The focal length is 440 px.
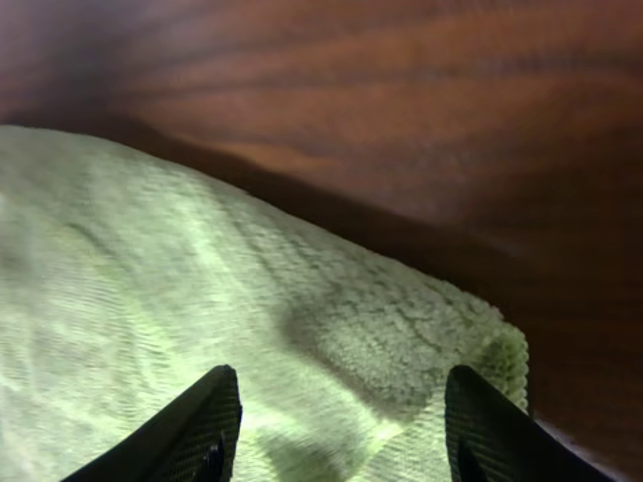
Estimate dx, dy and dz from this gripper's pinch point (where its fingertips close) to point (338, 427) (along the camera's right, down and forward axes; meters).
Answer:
(0.001, 0.016, 0.023)

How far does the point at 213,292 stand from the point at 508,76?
0.107 m

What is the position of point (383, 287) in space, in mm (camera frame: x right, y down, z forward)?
(16, 12, 110)

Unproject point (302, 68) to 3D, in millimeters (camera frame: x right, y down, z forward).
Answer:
(-6, -51, 129)

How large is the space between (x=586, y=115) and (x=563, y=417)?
0.064 metres

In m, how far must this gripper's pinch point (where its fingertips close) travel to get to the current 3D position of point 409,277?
0.034

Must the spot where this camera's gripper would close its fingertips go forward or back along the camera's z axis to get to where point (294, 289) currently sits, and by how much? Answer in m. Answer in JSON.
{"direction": "forward", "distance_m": 0.029}

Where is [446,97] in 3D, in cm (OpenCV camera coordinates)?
(3.0, -3.5, 10.4)

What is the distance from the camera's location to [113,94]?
0.624 ft

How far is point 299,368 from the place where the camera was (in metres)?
0.124

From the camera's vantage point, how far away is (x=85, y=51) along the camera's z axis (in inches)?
7.98

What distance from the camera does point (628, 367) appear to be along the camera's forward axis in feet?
0.276

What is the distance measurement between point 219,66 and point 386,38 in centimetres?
6.5

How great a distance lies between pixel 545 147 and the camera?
9.2 cm

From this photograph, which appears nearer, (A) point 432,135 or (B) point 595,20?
(B) point 595,20

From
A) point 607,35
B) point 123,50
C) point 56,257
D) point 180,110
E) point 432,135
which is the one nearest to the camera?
point 607,35

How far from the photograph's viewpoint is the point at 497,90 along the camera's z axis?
9.7cm

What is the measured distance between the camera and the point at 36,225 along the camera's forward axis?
8.64 inches

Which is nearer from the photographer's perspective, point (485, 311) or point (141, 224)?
point (485, 311)

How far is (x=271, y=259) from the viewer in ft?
0.421

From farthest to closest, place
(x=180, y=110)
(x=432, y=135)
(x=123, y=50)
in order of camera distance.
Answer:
(x=123, y=50)
(x=180, y=110)
(x=432, y=135)

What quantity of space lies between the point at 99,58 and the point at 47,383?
16.2 centimetres

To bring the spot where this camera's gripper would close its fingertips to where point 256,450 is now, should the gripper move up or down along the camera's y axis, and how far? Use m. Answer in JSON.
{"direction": "down", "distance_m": 0.031}

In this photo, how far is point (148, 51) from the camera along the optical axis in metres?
0.174

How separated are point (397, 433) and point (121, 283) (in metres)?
0.126

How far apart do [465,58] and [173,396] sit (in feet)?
0.491

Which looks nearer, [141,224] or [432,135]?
[432,135]
